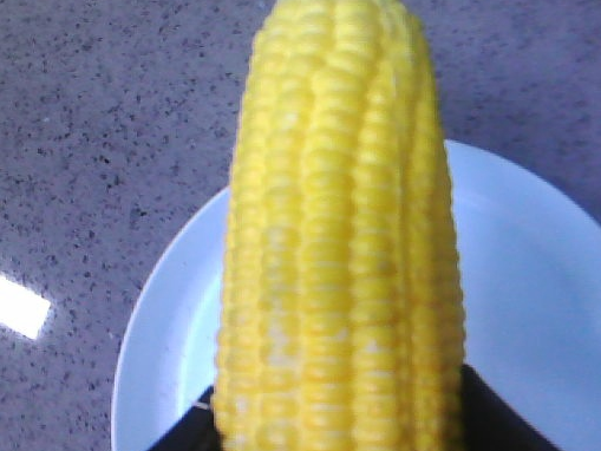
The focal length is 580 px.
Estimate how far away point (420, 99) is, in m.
0.10
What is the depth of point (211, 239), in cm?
22.2
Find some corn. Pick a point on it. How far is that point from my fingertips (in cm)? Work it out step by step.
Where the fingertips would meet: pixel (350, 425), depth ≈ 11.7 cm
Corn: pixel (340, 357), depth ≈ 8.5 cm
Ahead = object depth - fingertip depth = 8.5 - 11.7 = -3.2 cm
Right of the fingertips ≈ -0.2 cm
Down from the fingertips ≈ -1.9 cm
Distance = √(ahead² + right² + down²) = √((-3.2)² + (-0.2)² + (-1.9)²) = 3.7 cm
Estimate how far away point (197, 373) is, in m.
0.22
